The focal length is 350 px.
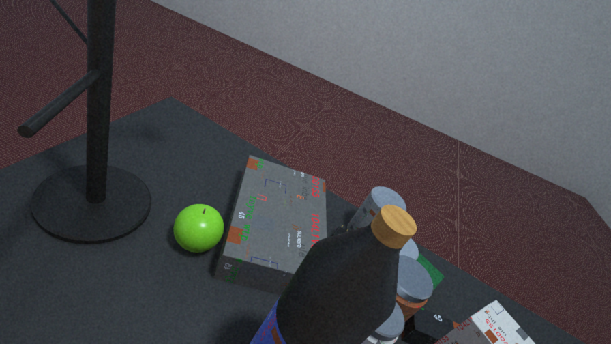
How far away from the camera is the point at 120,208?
20.58 inches

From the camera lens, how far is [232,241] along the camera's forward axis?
498 mm

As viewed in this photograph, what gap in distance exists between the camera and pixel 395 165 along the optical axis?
2.76 m

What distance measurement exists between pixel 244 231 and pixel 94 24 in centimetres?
31.7

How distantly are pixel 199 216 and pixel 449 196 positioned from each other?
8.404 feet

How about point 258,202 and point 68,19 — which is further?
point 258,202

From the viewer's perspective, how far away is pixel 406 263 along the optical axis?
0.52m

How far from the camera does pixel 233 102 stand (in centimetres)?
252.3

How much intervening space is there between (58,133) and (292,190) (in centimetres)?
160.1

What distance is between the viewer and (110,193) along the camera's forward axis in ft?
1.76

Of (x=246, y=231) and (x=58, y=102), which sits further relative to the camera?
(x=246, y=231)

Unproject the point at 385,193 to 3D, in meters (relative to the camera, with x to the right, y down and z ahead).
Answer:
(0.151, 0.041, 0.652)

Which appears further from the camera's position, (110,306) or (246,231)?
(246,231)

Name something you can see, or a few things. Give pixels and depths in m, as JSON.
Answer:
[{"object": "bottle", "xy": [342, 285], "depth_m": 0.268}, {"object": "box", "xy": [271, 226], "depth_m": 0.549}]

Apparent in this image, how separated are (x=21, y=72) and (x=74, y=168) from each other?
6.244 ft

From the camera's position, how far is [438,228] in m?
2.32

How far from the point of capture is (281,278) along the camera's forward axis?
50.6 centimetres

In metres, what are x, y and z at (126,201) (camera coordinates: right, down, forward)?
(-0.277, 0.046, 0.536)
